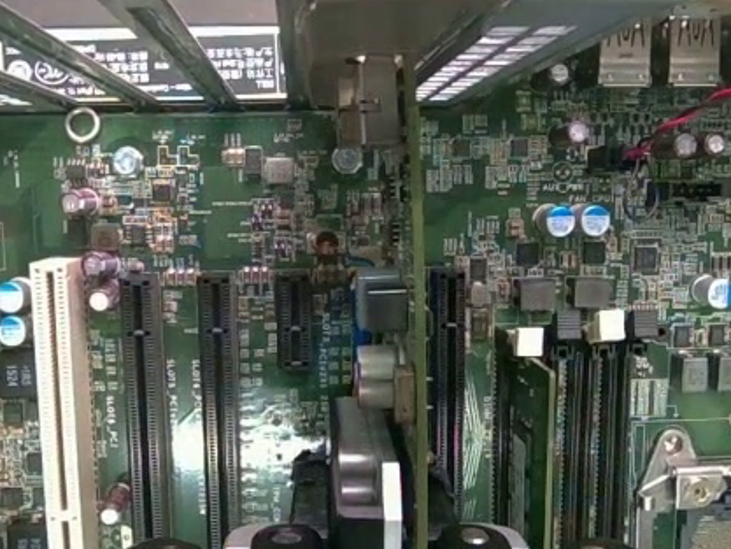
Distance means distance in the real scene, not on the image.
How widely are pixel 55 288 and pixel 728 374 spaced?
0.599ft

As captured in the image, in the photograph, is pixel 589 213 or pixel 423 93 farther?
pixel 589 213

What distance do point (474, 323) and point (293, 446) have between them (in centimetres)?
6.1

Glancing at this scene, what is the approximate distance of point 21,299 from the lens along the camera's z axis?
0.569 ft

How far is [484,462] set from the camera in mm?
198

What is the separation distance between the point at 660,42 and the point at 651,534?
0.137 meters

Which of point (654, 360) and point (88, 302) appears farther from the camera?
point (654, 360)

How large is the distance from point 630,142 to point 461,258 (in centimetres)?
5.6

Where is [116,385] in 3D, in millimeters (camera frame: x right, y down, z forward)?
(-68, 30, 185)

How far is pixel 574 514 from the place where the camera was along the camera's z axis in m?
0.201

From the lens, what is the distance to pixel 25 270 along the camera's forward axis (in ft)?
0.590

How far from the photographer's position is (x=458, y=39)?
0.333ft

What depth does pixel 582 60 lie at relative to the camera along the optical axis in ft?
0.577

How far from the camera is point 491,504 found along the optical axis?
19.9 centimetres

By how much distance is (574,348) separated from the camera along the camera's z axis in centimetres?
19.3

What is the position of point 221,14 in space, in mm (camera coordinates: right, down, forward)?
(-38, -69, 180)

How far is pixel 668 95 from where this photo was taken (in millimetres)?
190

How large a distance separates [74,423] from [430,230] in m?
0.107

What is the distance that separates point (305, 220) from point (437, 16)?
10.2 centimetres

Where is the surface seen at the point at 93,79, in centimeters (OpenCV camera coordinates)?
(-5.7, -4.0, 14.0)

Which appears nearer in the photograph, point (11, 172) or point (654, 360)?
point (11, 172)
